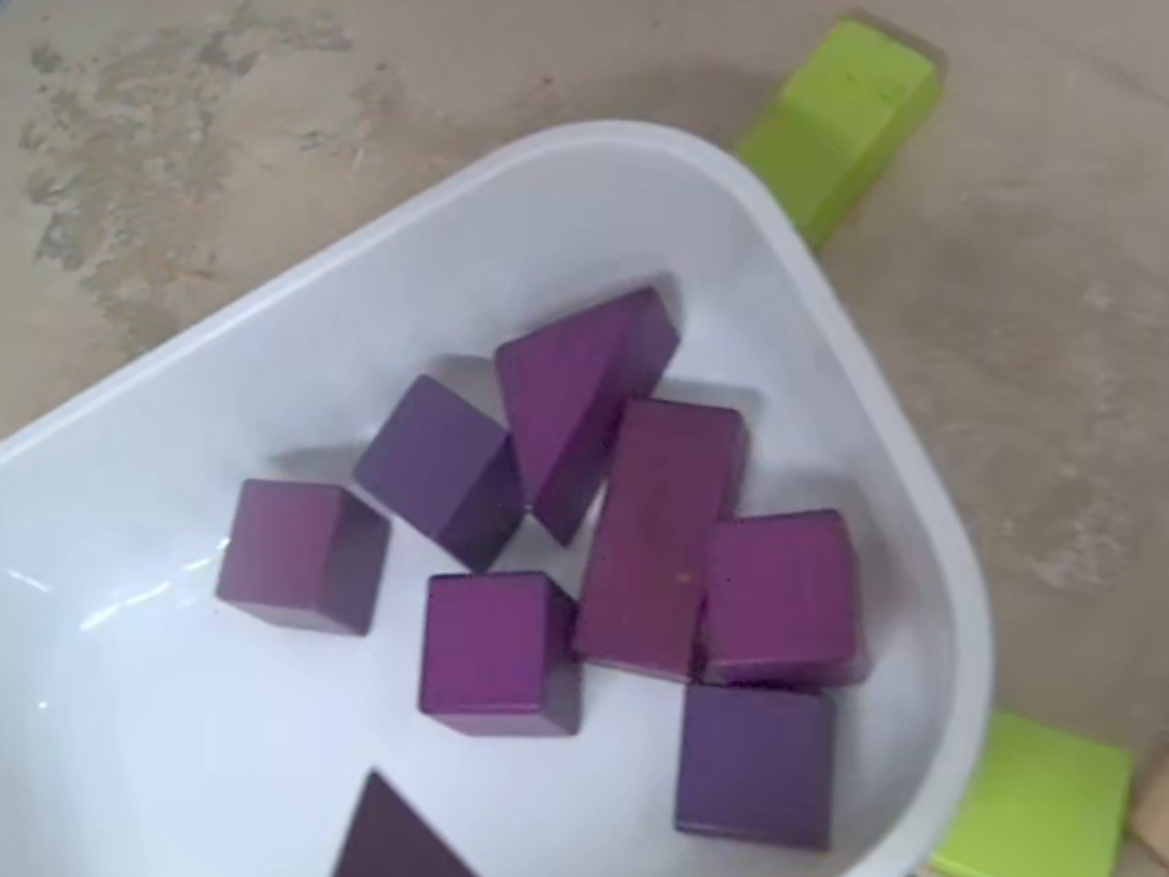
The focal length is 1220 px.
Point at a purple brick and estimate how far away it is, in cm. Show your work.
Position in the image: (571, 370)
Opposite edges: (494, 355), (619, 422)
Size in the image = sqrt((619 - 494)^2 + (422 - 355)^2) = 142 px
Real size: about 3.4 cm
Distance from the camera = focal length * real size / size in the image = 1220 * 3.4 / 142 = 29.2 cm
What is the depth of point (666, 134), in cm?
26.4
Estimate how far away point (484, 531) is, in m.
0.297
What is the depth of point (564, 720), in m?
0.280
